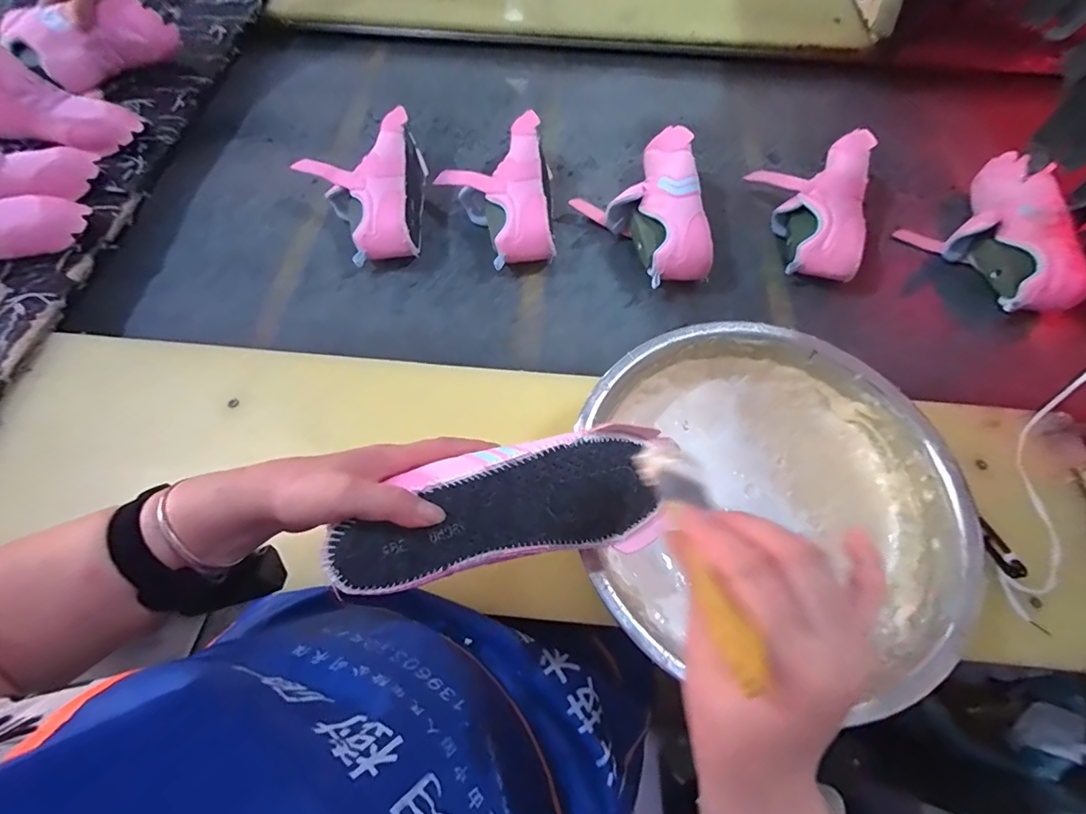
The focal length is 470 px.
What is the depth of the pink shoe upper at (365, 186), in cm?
70.9
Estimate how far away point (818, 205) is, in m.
0.672
